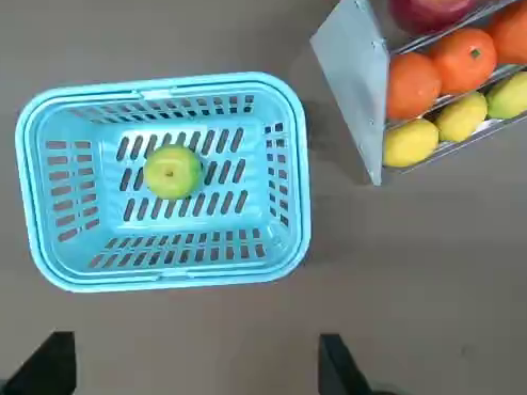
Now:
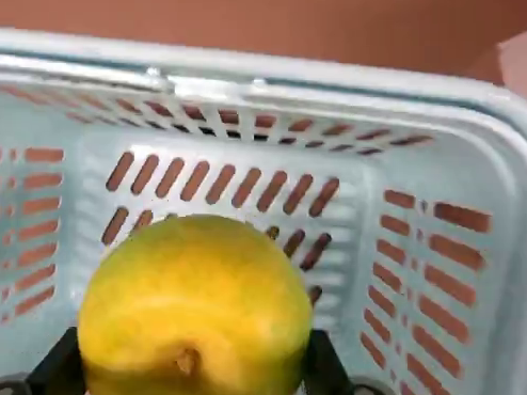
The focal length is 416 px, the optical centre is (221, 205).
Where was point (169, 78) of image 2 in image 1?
[140, 93]
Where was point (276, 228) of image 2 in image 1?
[215, 162]
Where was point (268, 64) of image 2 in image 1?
[177, 80]
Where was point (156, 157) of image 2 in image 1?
[141, 136]
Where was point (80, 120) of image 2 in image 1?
[100, 123]
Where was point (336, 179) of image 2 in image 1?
[241, 128]
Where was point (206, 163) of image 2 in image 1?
[169, 134]
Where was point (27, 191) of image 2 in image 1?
[79, 164]
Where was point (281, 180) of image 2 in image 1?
[212, 135]
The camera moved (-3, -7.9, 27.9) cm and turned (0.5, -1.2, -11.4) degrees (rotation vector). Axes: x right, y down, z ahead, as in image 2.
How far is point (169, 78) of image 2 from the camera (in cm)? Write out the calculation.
Same point in image 1: (140, 93)
Lens distortion: small
Corrected for the turn = (140, 93) rotated by (-0.5, 1.2, 11.4) degrees = (172, 84)
Parallax in y = 84 − 78 = 6 px, too small to triangulate
Depth ≈ 17.7 cm
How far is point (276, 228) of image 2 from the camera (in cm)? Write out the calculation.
Same point in image 1: (215, 162)
Lens distortion: small
Corrected for the turn = (215, 162) rotated by (-0.5, 1.2, 11.4) degrees = (232, 166)
Parallax in y = 166 − 228 = -62 px
Pixels from centre = 166 − 205 = -39 px
Depth = (focal length × move down − pixels from centre × move ahead) / parallax = (416 × (-7.9) − (-39) × 27.9) / (-62) = (-3286.4 − (-1088.1)) / (-62) = -2198.3 / (-62) = 35.5 cm
